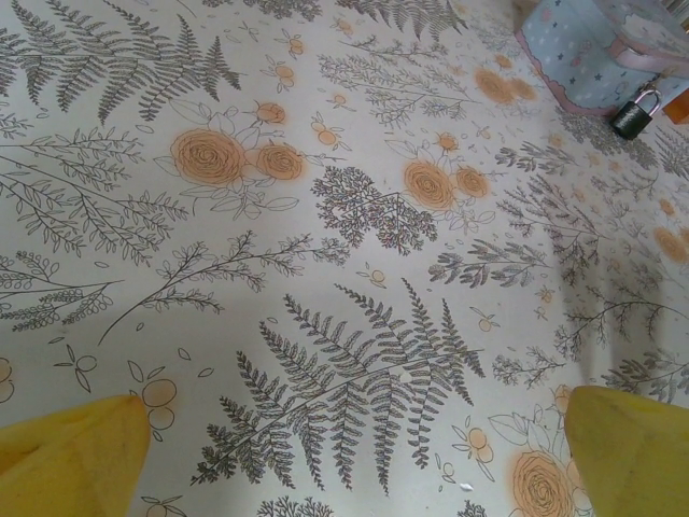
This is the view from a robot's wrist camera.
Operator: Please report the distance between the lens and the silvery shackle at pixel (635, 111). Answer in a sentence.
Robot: The silvery shackle at pixel (635, 111) sits about 43.7 cm away.
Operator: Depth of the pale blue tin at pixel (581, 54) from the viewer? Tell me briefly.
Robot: Looks like 40.6 cm.
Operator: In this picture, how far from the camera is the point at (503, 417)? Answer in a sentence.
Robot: I'd estimate 22.8 cm.
